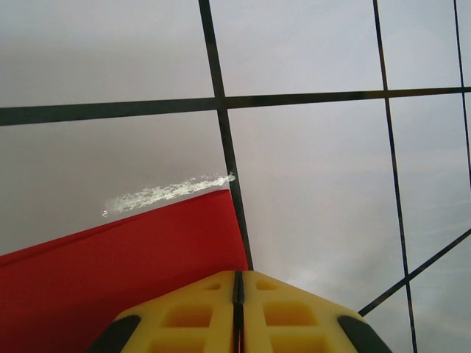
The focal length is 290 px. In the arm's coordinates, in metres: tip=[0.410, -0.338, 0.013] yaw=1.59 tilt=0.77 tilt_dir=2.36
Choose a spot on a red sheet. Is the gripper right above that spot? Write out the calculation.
Red sheet: pixel (66, 286)
Going straight down, the gripper lands at: (233, 281)
Gap right in the picture ≈ -0.049 m
Gap up in the picture ≈ 0.007 m
Picture right, in the arm's axes = (cos(yaw), sin(yaw)) = (cos(1.59), sin(1.59)) = (-0.019, 1.000)
Picture up, in the arm's axes = (-sin(yaw), cos(yaw)) = (-1.000, -0.019)
Move = gap right * picture right + gap up * picture up = -0.049 * (-0.019, 1.000) + 0.007 * (-1.000, -0.019) = (-0.006, -0.049) m
Target = tip + move = (0.410, -0.338) + (-0.006, -0.049) = (0.404, -0.387) m
Distance to move = sqrt((-0.006)^2 + (-0.049)^2) = 0.049 m
Lined up (within 0.02 m)? 0.049 >= 0.02, so no
